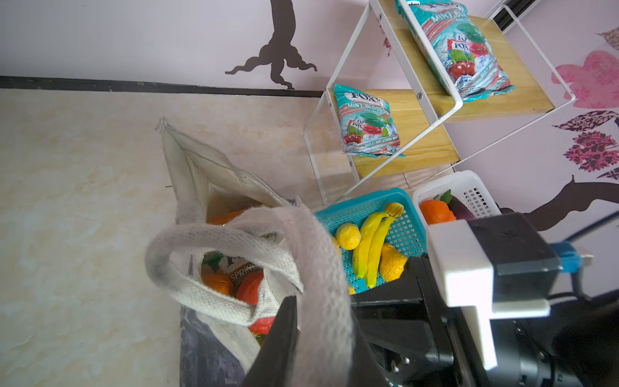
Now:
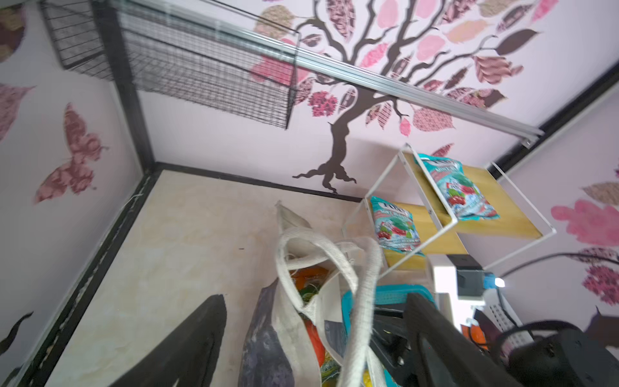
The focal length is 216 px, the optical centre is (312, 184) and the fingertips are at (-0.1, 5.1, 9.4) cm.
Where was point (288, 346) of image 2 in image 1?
[226, 340]
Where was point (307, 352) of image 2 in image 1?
[253, 352]
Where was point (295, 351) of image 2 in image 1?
[238, 346]
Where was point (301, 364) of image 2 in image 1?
[248, 360]
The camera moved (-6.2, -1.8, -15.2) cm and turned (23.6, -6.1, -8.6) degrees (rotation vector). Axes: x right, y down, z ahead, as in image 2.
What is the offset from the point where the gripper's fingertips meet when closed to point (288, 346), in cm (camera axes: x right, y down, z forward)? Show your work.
In image 1: (226, 340)
Lens distortion: small
With the camera's turn undone = (226, 340) rotated by (-23.6, 6.1, 8.6) degrees = (173, 504)
Parallax in y = 504 - 346 = 158 px
Pixels from centre = 504 - 184 = 320 px
Depth = (focal length * move down - pixels from centre * move ahead) / parallax = (216 * (-1.8) - 320 * (-15.2)) / 158 = (-388.8 - (-4864)) / 158 = 4475.2 / 158 = 28.3 cm
Right of the camera ≈ -3.3 cm
Down from the camera ≈ 19.8 cm
Offset = (right, down, depth) - fingertips = (-3.3, 19.8, 28.3) - (-0.1, 5.1, 9.4) = (-3.2, 14.7, 18.9) cm
Is that point where the fingertips would close? no
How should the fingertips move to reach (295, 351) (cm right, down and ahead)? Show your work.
In image 1: (238, 346)
Lens distortion: small
With the camera's turn undone = (238, 346) rotated by (-23.6, 6.1, 8.6) degrees = (185, 523)
Parallax in y = 523 - 351 = 172 px
Pixels from centre = 523 - 184 = 339 px
Depth = (focal length * move down - pixels from centre * move ahead) / parallax = (216 * (-1.8) - 339 * (-15.2)) / 172 = (-388.8 - (-5152.8)) / 172 = 4764 / 172 = 27.7 cm
Right of the camera ≈ -2.2 cm
Down from the camera ≈ 20.0 cm
Offset = (right, down, depth) - fingertips = (-2.2, 20.0, 27.7) - (-0.1, 5.1, 9.4) = (-2.1, 14.9, 18.3) cm
Is that point where the fingertips would close? no
